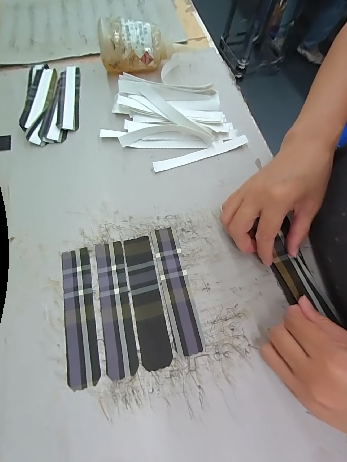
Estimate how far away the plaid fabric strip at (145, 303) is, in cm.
23.6
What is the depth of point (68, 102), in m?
0.340
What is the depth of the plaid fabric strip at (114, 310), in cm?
23.2
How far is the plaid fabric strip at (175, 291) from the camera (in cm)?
24.0
